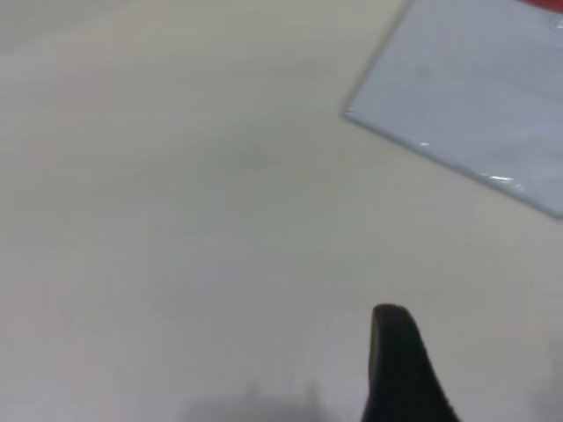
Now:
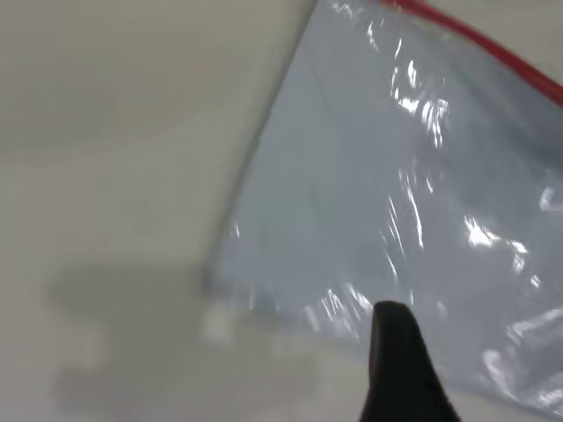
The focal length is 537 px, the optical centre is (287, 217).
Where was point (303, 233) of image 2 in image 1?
[415, 147]
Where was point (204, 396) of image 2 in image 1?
[330, 226]
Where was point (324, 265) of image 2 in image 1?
[425, 169]
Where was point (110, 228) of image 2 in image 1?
[294, 121]
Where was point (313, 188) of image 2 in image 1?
[427, 121]
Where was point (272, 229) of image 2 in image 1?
[394, 141]
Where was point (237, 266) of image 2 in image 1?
[366, 158]
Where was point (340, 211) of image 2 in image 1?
[444, 138]
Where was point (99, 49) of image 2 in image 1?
[309, 25]
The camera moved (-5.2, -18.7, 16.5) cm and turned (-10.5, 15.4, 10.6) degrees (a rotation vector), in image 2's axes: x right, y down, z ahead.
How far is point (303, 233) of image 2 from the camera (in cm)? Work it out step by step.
Match in image 1: (415, 147)
Lens distortion: small
Corrected for the turn = (415, 147) rotated by (10.5, -15.4, -10.6) degrees = (247, 37)
Shift in y = 37 − 233 = -196 px
Pixels from centre = 37 − 217 = -180 px
Depth = (focal length × move down − pixels from centre × move ahead) ÷ shift = (537 × (-18.7) − (-180) × 16.5) ÷ (-196) = (-10041.9 − (-2970)) ÷ (-196) = -7071.9 ÷ (-196) = 36.1 cm
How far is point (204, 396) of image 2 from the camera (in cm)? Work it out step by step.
Match in image 1: (330, 226)
Lens distortion: small
Corrected for the turn = (330, 226) rotated by (10.5, -15.4, -10.6) degrees = (176, 131)
Shift in y = 131 − 396 = -265 px
Pixels from centre = 131 − 217 = -86 px
Depth = (focal length × move down − pixels from centre × move ahead) ÷ shift = (537 × (-18.7) − (-86) × 16.5) ÷ (-265) = (-10041.9 − (-1419)) ÷ (-265) = -8622.9 ÷ (-265) = 32.5 cm
